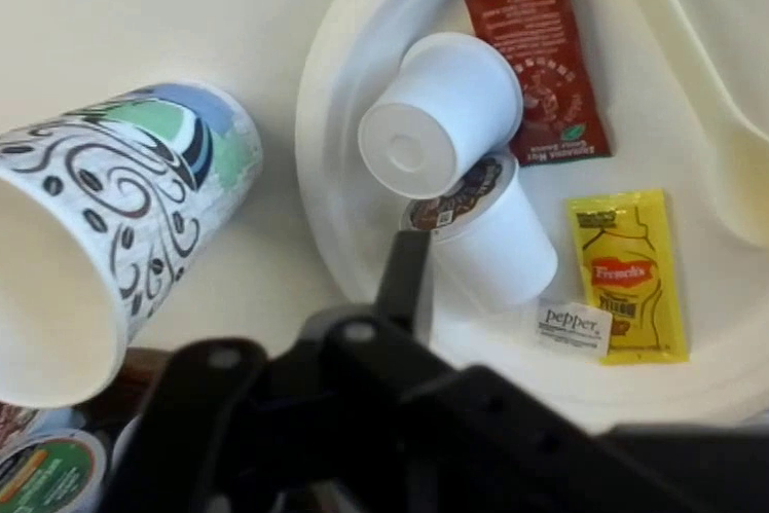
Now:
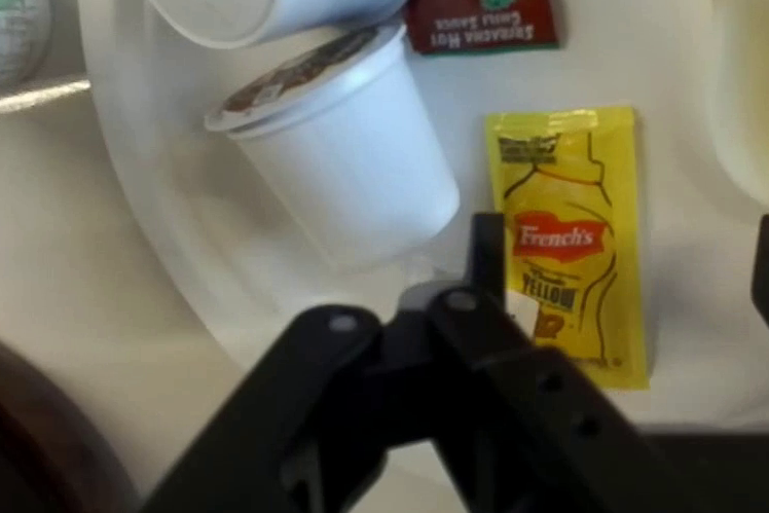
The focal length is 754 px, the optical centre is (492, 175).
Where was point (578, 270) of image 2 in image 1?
[636, 292]
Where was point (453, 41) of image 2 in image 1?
[542, 157]
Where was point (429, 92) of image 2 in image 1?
[530, 192]
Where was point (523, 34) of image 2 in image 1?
[588, 151]
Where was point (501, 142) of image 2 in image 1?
[578, 215]
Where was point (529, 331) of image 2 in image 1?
[607, 332]
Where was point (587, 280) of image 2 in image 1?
[643, 297]
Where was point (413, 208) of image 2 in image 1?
[534, 272]
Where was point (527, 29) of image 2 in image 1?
[590, 148]
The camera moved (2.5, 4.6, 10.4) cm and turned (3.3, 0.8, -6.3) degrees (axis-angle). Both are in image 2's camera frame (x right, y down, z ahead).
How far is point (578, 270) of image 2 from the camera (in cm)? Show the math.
Same point in image 1: (636, 292)
Lens distortion: small
Corrected for the turn = (636, 292) rotated by (-3.3, -0.8, 6.3) degrees = (610, 351)
Parallax in y = 351 - 270 = 81 px
Pixels from centre = 351 - 175 = 176 px
Depth = (focal length * move down - pixels from centre * move ahead) / parallax = (754 * 4.6 - 176 * 10.4) / 81 = (3468.4 - 1830.4) / 81 = 1638 / 81 = 20.2 cm
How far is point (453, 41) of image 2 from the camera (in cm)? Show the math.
Same point in image 1: (542, 157)
Lens distortion: small
Corrected for the turn = (542, 157) rotated by (-3.3, -0.8, 6.3) degrees = (531, 205)
Parallax in y = 205 - 41 = 164 px
Pixels from centre = 205 - 175 = 30 px
Depth = (focal length * move down - pixels from centre * move ahead) / parallax = (754 * 4.6 - 30 * 10.4) / 164 = (3468.4 - 312) / 164 = 3156.4 / 164 = 19.2 cm
